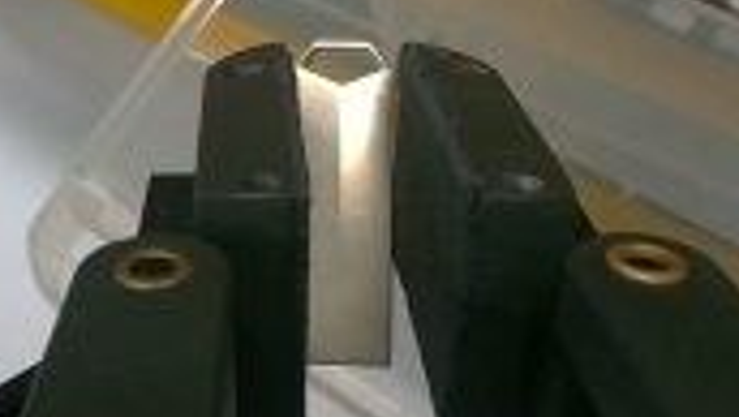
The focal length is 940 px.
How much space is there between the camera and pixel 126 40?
0.370 metres

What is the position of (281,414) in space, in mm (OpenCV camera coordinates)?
(-8, 19, 86)

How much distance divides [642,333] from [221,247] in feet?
0.111

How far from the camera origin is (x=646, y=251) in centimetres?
8.0

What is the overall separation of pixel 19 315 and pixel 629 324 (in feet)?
0.992

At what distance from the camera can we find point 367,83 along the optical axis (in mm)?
94

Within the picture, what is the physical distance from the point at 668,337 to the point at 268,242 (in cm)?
3.2

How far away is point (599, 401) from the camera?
7.1 centimetres

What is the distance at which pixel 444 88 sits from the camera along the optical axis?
0.307 ft

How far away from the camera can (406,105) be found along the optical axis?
0.312 feet

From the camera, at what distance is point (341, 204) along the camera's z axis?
0.097m

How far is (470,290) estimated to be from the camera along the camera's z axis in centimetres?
8.2

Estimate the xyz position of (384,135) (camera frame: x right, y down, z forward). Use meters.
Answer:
(0.001, -0.008, 0.097)

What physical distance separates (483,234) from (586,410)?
0.63 inches

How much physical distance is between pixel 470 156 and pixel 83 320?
0.117 feet

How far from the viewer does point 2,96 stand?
36.8 centimetres

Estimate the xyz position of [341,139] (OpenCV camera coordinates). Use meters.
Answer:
(-0.003, -0.007, 0.095)
